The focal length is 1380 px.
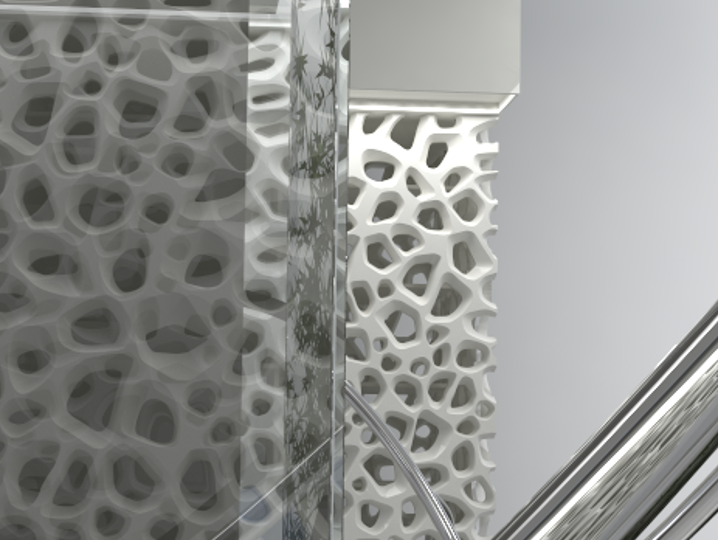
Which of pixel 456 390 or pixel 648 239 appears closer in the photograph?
pixel 456 390

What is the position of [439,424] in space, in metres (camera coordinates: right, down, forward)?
(0.38, 0.72, 6.45)

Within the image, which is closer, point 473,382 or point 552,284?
point 473,382

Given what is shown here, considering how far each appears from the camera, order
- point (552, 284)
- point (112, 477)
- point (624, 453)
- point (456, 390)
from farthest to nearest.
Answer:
point (552, 284) > point (456, 390) > point (112, 477) > point (624, 453)

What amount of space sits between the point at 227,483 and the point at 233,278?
0.83 feet

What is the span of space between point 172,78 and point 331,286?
1.07 ft

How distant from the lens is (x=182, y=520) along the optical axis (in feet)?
5.43

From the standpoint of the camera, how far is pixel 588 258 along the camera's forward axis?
8975 mm

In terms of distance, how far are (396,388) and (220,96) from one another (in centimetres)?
514

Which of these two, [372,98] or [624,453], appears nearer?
[624,453]

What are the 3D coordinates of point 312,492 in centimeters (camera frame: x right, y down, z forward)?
(-6, 27, 168)

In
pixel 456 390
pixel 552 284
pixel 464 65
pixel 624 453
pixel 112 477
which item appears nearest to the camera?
pixel 624 453

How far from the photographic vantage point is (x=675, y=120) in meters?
9.17

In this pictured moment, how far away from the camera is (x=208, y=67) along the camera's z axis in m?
1.73

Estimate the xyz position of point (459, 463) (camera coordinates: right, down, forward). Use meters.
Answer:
(0.49, 0.95, 6.73)

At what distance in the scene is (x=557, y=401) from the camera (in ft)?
29.0

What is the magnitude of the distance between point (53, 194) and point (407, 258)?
4854 mm

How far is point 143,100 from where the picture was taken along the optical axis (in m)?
1.72

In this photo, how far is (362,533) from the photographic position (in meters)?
6.31

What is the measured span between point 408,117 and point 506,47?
63 cm

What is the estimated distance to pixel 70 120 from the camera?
1703 mm

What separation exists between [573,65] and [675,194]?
1.06 metres

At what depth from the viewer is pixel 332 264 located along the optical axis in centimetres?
172
